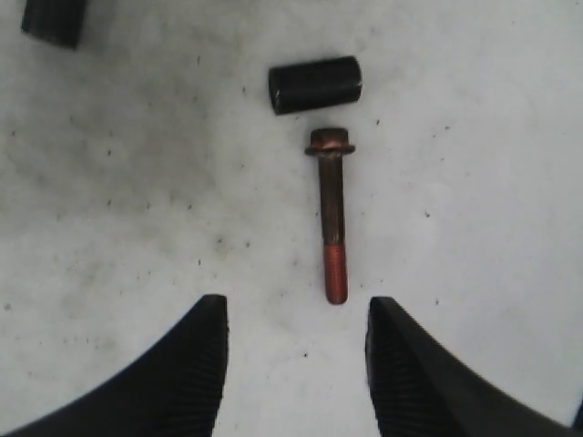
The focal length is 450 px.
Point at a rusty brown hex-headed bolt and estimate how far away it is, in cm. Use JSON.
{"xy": [329, 145], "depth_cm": 17.0}
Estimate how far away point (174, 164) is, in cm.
17.8
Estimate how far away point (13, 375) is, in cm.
17.9
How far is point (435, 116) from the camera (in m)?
0.19
